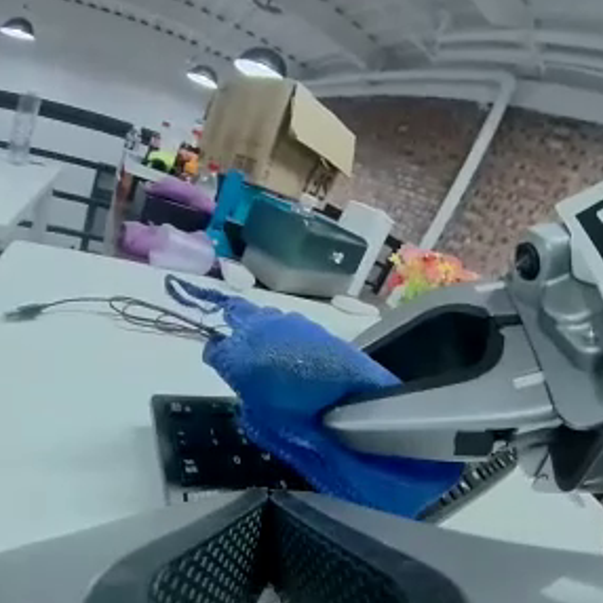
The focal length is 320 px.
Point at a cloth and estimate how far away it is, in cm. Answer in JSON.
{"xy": [302, 378], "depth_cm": 13.4}
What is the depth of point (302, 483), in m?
0.18
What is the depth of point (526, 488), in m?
0.31
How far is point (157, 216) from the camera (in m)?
0.53
